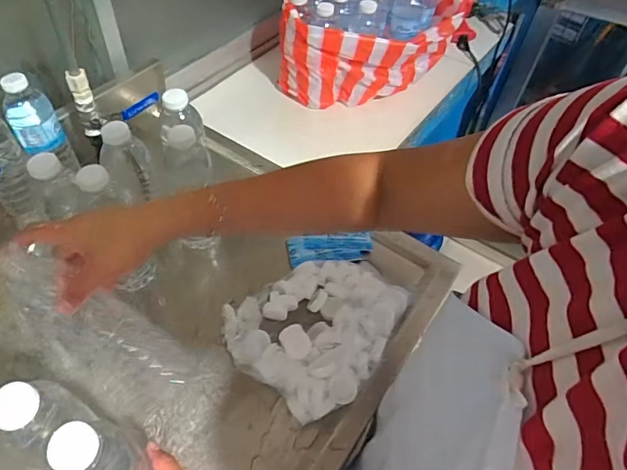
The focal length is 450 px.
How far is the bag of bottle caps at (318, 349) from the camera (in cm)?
56.2
